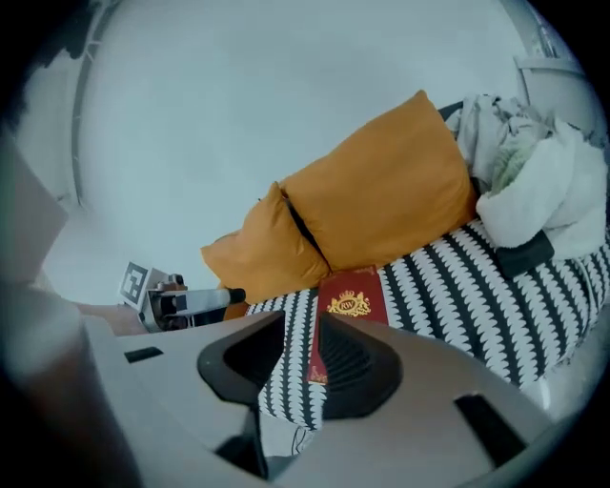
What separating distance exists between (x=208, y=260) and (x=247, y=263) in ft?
0.876

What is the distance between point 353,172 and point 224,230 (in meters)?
0.599

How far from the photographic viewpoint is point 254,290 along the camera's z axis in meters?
0.527

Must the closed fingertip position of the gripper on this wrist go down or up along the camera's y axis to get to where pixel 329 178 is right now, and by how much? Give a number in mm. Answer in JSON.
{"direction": "up", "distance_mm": 214}

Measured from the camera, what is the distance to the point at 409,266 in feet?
1.131

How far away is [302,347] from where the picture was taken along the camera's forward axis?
0.356 m

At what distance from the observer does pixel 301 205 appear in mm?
394

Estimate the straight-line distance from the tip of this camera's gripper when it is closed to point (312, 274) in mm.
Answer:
357

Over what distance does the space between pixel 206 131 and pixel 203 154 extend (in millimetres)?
92

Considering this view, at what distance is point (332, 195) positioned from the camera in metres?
0.349

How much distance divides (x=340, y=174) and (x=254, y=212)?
0.274 metres

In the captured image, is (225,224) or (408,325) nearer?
(408,325)

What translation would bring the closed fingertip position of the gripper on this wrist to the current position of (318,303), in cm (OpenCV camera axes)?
(4.5, 11.3, 26.6)

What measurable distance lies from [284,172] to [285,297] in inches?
18.67

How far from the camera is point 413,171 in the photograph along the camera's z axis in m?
0.273

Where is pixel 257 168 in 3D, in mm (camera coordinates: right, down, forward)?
(-166, -264, 467)

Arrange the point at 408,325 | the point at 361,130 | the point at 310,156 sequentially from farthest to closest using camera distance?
the point at 310,156
the point at 361,130
the point at 408,325

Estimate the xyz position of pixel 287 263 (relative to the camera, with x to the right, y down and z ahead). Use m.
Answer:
(-0.053, 0.065, 0.433)

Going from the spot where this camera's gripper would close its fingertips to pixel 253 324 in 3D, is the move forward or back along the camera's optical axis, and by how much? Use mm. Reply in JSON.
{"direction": "back", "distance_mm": 35}

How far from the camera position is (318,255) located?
18.10 inches

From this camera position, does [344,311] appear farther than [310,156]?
No

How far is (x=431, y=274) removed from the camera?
28.2cm

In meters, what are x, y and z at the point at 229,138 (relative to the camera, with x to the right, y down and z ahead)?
(-0.263, -0.362, 0.405)

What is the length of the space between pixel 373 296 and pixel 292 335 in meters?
0.277

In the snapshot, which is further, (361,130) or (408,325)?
(361,130)

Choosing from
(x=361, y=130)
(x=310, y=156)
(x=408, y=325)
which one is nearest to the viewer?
(x=408, y=325)

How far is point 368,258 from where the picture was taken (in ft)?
1.277
